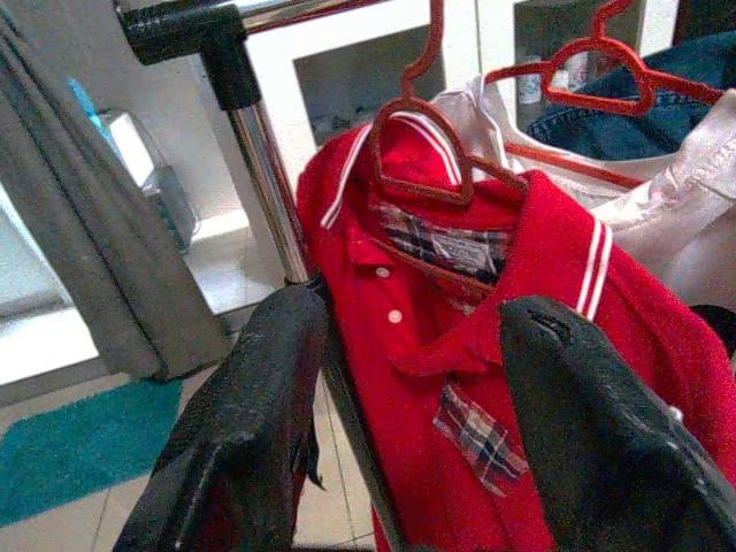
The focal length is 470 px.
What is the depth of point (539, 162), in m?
0.338
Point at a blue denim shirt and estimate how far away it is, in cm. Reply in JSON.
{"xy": [599, 135], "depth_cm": 36.3}
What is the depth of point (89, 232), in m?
1.025
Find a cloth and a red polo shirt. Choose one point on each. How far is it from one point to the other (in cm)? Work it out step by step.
Cloth: at (113, 255), depth: about 105.9 cm
Red polo shirt: at (412, 344), depth: about 37.8 cm
Difference in the image plane: about 63.0 cm
Depth difference = 105.9 - 37.8 = 68.1 cm
Distance = sqrt(difference in the image plane^2 + depth difference^2) = sqrt(63.0^2 + 68.1^2) = 92.8 cm
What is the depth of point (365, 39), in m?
0.732
